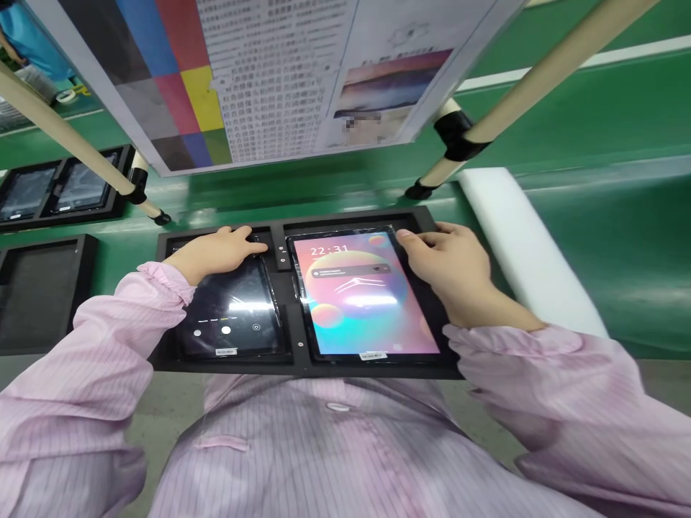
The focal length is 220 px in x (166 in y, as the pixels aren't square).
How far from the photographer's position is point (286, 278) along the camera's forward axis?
36.0 cm

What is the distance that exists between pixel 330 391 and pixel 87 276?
1.558 ft

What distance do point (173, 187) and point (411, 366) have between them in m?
0.598

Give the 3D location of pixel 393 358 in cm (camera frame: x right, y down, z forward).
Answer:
(5.1, 16.8, 35.8)

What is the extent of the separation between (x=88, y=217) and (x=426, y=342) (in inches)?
27.40

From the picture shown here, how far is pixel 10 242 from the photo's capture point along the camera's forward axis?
0.796 ft

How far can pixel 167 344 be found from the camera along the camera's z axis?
0.901 ft

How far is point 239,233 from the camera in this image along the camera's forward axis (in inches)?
11.86

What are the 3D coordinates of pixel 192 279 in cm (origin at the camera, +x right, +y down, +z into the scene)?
(-16.0, 3.3, 21.7)

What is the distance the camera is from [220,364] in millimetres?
278

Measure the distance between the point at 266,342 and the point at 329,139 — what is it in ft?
1.144

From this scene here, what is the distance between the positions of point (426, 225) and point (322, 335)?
26.0 centimetres

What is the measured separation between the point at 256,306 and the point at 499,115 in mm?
391

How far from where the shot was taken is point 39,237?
0.273 metres

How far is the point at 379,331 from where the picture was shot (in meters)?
0.365

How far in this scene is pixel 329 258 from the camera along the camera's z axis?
0.384 m

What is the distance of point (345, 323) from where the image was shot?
35.5 centimetres

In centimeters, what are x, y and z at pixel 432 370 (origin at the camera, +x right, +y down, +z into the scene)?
(9.3, 18.3, 37.6)
